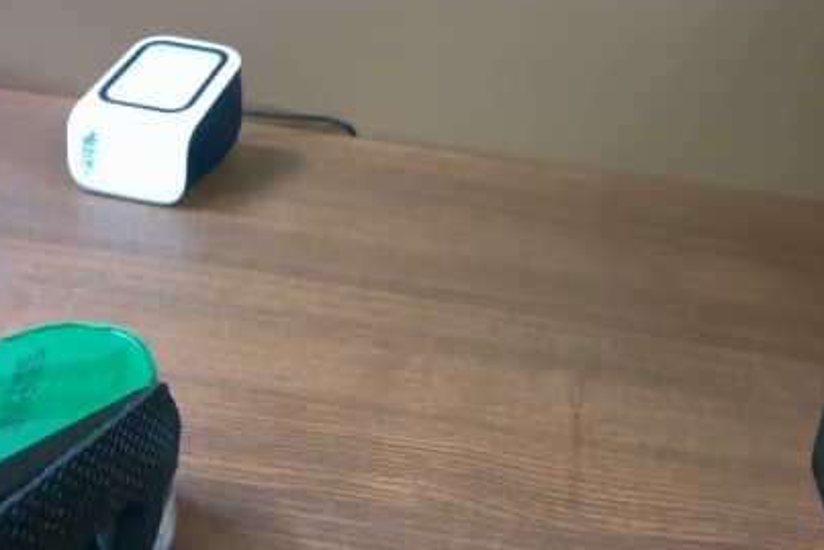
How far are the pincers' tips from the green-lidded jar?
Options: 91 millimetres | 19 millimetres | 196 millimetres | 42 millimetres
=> 196 millimetres
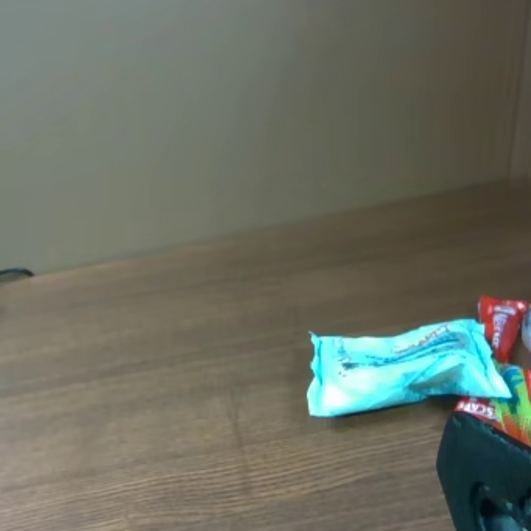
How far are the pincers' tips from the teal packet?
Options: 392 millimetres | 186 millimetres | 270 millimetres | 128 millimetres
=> 270 millimetres
